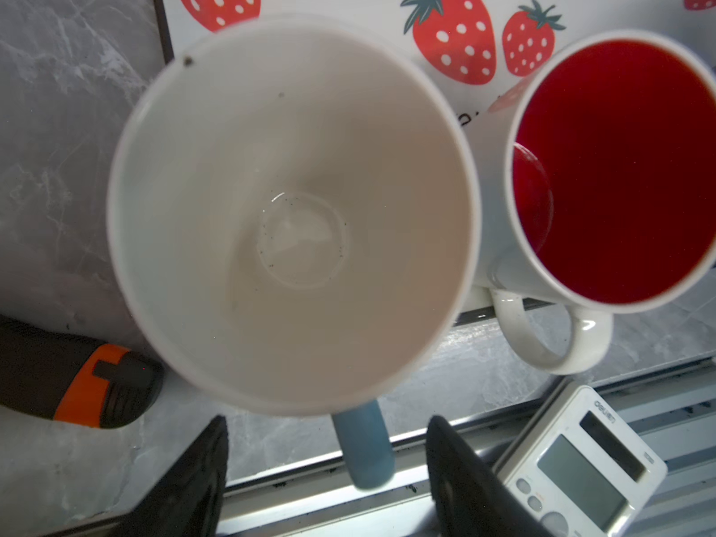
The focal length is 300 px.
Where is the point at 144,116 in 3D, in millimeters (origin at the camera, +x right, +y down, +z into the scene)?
(-46, -31, 60)

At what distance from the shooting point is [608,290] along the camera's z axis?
12.3cm

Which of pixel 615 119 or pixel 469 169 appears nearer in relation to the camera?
pixel 469 169

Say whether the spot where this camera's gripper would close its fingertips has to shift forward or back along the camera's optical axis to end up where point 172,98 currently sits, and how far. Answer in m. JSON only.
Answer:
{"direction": "back", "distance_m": 0.031}

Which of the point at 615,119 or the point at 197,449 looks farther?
the point at 615,119

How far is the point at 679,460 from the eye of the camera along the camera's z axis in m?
0.23

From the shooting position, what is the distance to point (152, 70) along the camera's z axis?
15.3 centimetres

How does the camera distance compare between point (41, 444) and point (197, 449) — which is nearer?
point (197, 449)

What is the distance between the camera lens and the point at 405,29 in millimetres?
173

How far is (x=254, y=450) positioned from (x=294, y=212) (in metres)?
0.13

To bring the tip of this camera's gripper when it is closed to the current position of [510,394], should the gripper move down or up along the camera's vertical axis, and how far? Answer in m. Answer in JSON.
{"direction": "down", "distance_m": 0.024}

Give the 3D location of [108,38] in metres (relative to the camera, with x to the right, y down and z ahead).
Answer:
(-0.136, -0.117, 0.149)

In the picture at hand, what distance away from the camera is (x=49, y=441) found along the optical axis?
0.15 meters

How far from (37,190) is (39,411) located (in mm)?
108

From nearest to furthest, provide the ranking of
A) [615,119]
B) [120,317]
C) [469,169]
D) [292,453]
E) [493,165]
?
[469,169], [493,165], [615,119], [120,317], [292,453]

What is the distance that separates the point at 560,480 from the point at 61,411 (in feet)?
0.90

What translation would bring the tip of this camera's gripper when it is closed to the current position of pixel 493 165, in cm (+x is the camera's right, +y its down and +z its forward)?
(5.4, -8.1, 0.8)

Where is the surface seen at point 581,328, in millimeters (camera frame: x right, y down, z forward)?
(82, 21, 122)

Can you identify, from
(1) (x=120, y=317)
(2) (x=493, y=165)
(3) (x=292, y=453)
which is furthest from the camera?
(3) (x=292, y=453)

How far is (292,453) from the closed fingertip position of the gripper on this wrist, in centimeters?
10.3

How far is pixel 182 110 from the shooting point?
0.222ft

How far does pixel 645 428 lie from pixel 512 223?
0.22m

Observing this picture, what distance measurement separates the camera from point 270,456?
17.5 centimetres

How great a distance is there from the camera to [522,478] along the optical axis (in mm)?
186

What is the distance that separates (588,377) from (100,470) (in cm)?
29.9

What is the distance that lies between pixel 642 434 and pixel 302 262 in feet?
0.81

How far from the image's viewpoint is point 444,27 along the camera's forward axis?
0.18 m
